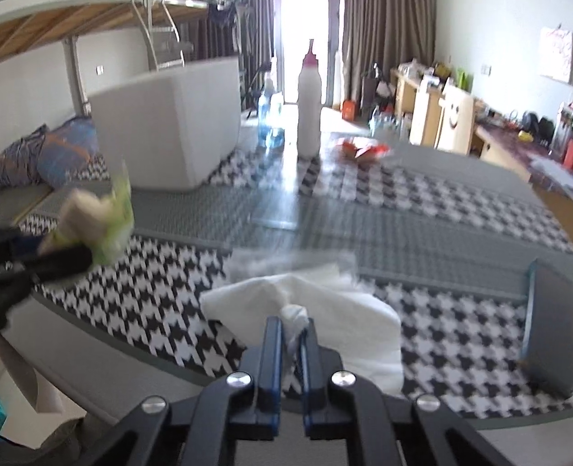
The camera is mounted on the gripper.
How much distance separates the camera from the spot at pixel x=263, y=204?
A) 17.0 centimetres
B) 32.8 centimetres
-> B
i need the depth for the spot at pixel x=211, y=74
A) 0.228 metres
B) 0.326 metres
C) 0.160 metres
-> B
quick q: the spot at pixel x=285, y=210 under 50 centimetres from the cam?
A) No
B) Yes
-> B
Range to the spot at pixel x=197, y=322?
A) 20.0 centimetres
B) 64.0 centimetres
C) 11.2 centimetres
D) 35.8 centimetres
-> A
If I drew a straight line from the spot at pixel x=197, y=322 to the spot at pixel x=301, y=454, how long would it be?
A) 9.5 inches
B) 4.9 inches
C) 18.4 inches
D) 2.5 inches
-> B
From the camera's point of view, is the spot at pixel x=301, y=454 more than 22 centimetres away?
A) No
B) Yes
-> A
